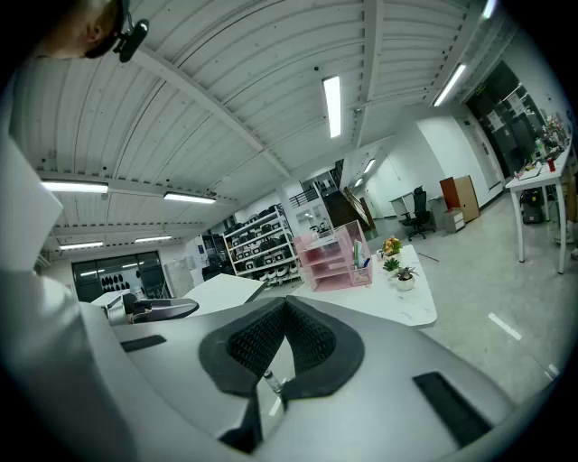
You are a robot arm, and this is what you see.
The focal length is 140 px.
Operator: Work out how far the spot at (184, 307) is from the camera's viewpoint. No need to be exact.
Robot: In camera coordinates, the spot at (184, 307) has a depth of 18 centimeters.
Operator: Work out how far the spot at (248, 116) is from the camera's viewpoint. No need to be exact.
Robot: In camera coordinates, the spot at (248, 116) has a depth of 162 centimeters.
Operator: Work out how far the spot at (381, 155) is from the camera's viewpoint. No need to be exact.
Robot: In camera coordinates, the spot at (381, 155) has a depth of 377 centimeters.
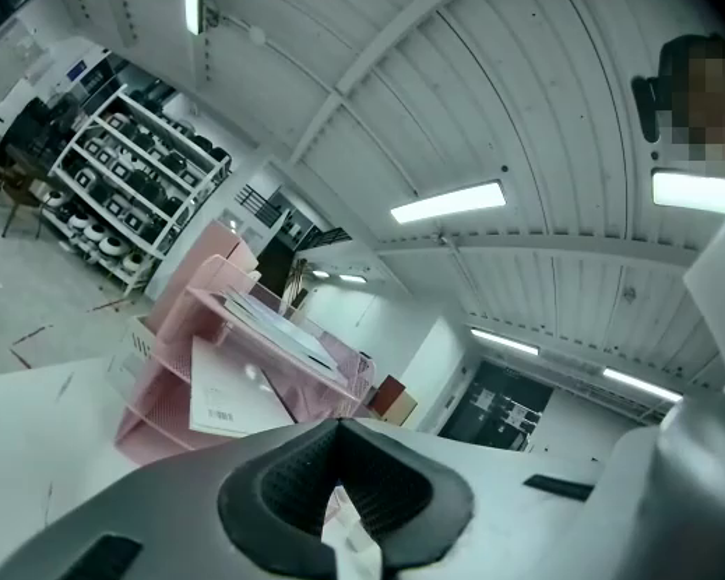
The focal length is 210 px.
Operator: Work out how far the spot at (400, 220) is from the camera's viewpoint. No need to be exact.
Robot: In camera coordinates, the spot at (400, 220) has a depth of 231 centimeters.
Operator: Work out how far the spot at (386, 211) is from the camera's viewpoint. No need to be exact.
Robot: In camera coordinates, the spot at (386, 211) has a depth of 303 centimeters.
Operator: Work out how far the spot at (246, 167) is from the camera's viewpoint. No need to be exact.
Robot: In camera coordinates, the spot at (246, 167) has a depth of 252 centimeters.
